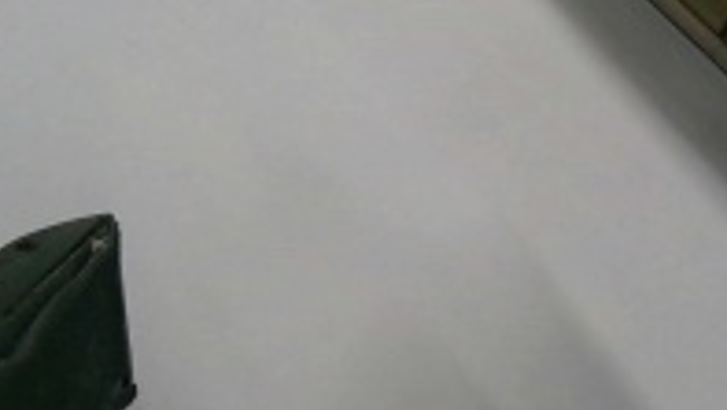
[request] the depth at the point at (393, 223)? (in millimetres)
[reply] 152 millimetres
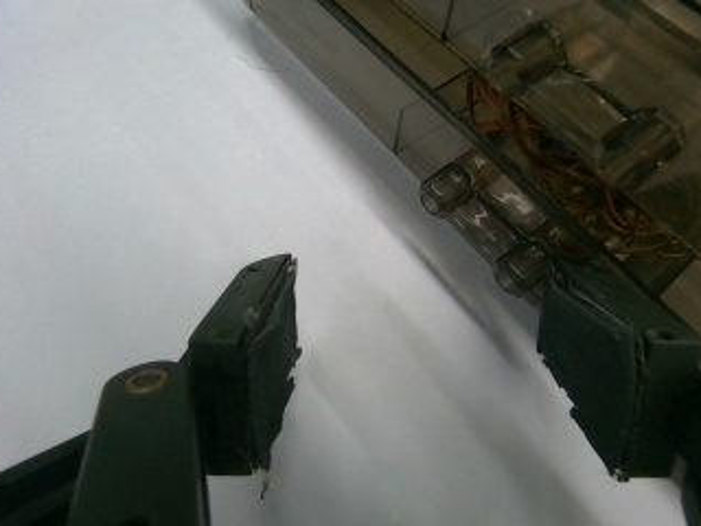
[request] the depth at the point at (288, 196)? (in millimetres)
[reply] 136 millimetres
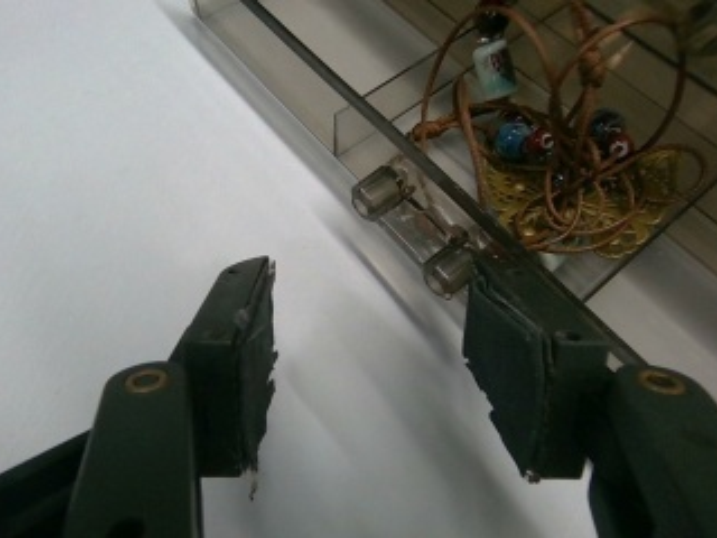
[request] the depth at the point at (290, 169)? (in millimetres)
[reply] 141 millimetres
